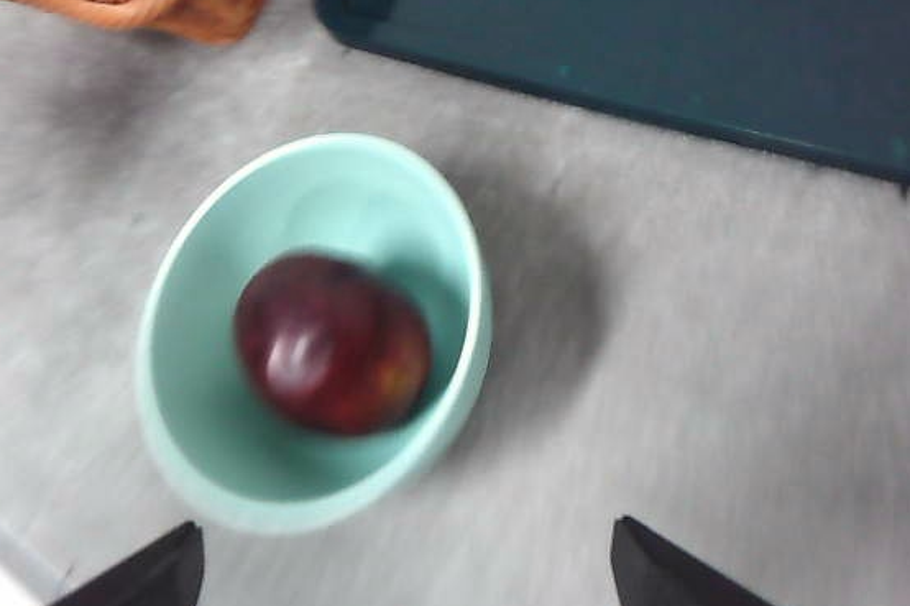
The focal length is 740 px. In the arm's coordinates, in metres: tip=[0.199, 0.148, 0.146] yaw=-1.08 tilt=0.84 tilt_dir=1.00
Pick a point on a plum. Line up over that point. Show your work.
Plum: pixel (334, 344)
Spot straight below the gripper: (594, 582)
Offset right in the image ≈ -0.056 m
Offset up in the image ≈ 0.064 m
Image right, in the arm's axes = (cos(yaw), sin(yaw)) = (cos(-1.08), sin(-1.08)) = (0.471, -0.882)
Image up, in the arm's axes = (-sin(yaw), cos(yaw)) = (0.882, 0.471)
Move = offset right · image right + offset up · image up = -0.056 · (0.471, -0.882) + 0.064 · (0.882, 0.471) = (0.030, 0.080) m
New position = tip + move = (0.199, 0.148) + (0.030, 0.080) = (0.229, 0.228) m
Length of the move = √(0.030² + 0.080²) = 0.085 m
Lined up before the move (within 0.02 m)? 0.085 ≥ 0.02, so no
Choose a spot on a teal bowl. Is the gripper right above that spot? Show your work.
Teal bowl: pixel (349, 196)
Spot straight below the gripper: (594, 582)
Offset right in the image ≈ -0.068 m
Offset up in the image ≈ 0.131 m
Image right, in the arm's axes = (cos(yaw), sin(yaw)) = (cos(-1.08), sin(-1.08)) = (0.471, -0.882)
Image up, in the arm's axes = (-sin(yaw), cos(yaw)) = (0.882, 0.471)
Move = offset right · image right + offset up · image up = -0.068 · (0.471, -0.882) + 0.131 · (0.882, 0.471) = (0.084, 0.122) m
New position = tip + move = (0.199, 0.148) + (0.084, 0.122) = (0.283, 0.270) m
Length of the move = √(0.084² + 0.122²) = 0.148 m
Lined up (within 0.02 m)? 0.148 ≥ 0.02, so no
